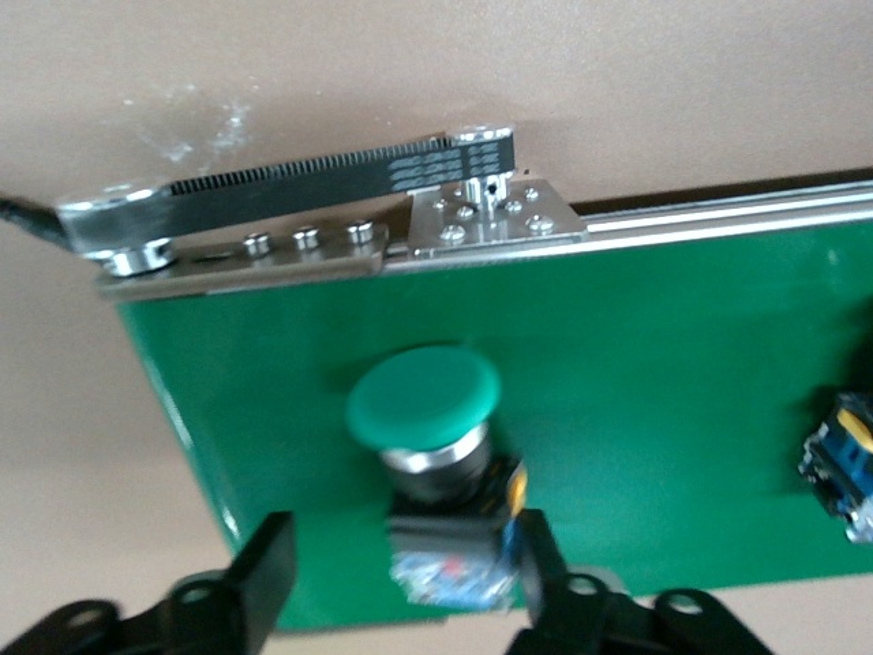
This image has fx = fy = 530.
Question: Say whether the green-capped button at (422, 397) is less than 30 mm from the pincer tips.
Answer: no

